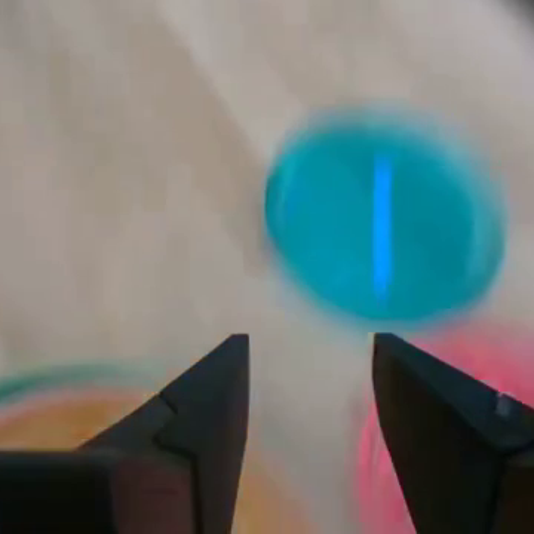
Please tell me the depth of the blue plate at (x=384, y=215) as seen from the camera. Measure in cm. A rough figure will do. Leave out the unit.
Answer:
32
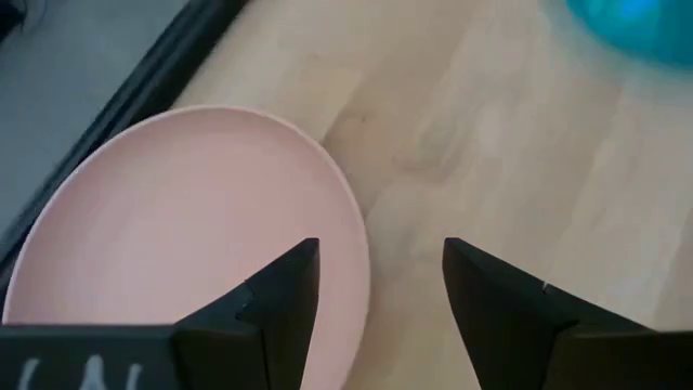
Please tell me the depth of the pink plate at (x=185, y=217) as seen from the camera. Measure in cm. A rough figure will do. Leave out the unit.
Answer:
21
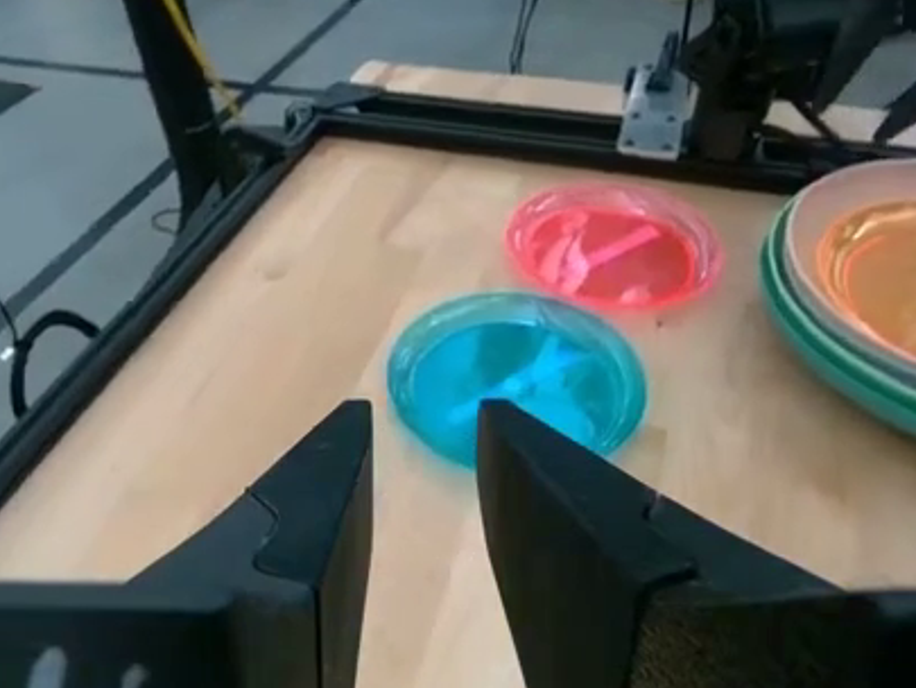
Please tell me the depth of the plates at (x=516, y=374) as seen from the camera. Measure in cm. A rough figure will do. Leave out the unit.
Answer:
47
